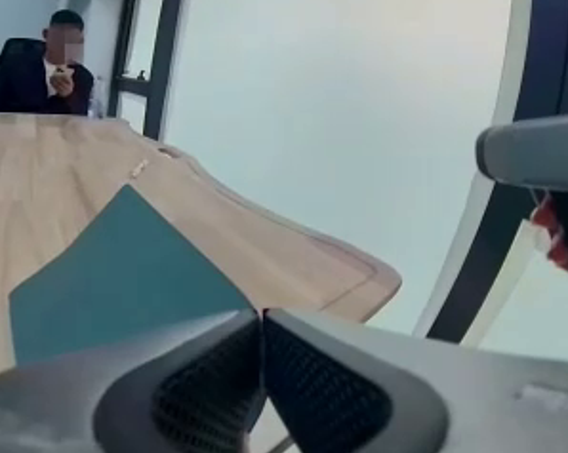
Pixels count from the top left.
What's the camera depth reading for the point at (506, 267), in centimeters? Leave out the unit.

52.7

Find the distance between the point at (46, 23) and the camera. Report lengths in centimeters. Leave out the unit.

180.4

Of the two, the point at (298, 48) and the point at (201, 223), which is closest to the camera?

point at (201, 223)

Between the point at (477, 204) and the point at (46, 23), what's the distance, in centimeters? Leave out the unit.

357.0

